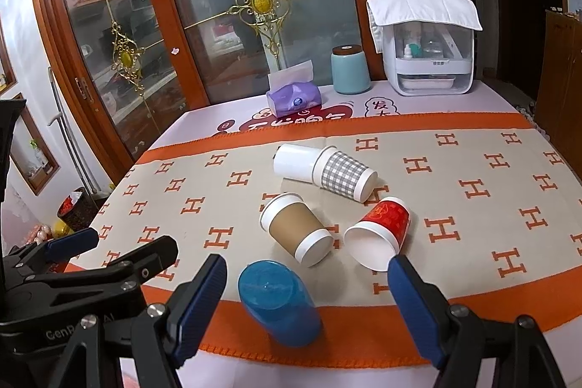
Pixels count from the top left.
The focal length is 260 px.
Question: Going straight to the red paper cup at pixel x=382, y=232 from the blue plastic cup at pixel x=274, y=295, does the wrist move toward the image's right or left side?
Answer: right

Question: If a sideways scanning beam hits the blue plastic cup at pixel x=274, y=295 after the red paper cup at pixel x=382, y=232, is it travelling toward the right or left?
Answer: left

